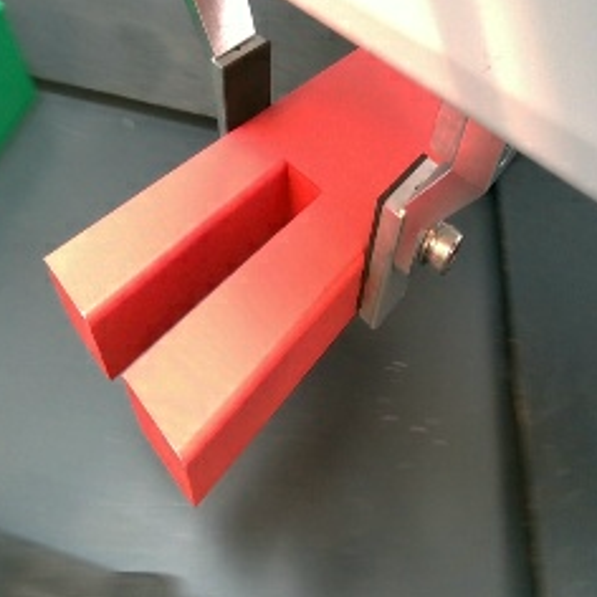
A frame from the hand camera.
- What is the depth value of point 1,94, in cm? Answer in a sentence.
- In camera coordinates, point 1,94 has a depth of 25 centimeters.
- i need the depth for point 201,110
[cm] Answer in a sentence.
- Measured from the camera, point 201,110 is 26 centimeters away.
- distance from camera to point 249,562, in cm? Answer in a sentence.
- The distance between the lens and point 249,562 is 15 centimeters.
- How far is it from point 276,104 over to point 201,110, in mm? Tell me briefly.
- Straight-line distance, point 276,104 to point 201,110: 119 millimeters.
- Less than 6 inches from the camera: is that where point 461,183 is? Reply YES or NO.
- YES
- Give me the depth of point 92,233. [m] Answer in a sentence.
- Along the camera's viewing axis, point 92,233 is 0.12 meters out.
